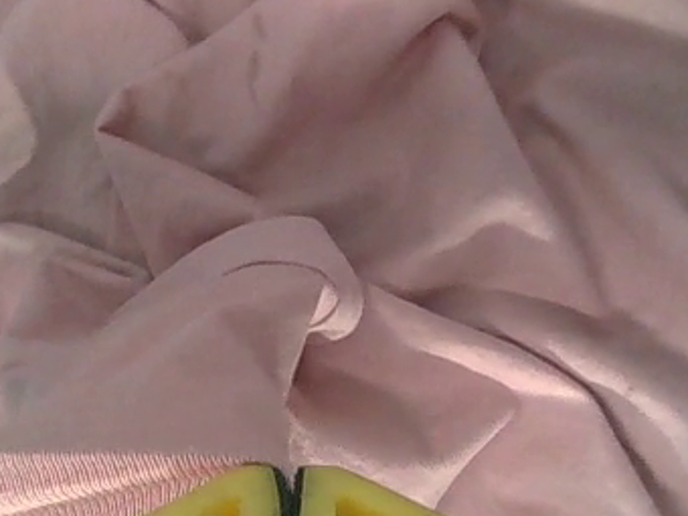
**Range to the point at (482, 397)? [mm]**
250 mm.

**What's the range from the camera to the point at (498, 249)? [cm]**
24.4 cm.

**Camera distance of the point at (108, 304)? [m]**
0.302 m.

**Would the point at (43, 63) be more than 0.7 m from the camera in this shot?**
No.

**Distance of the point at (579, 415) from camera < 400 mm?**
Yes.

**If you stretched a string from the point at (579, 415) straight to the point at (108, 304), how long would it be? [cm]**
17.3 cm.

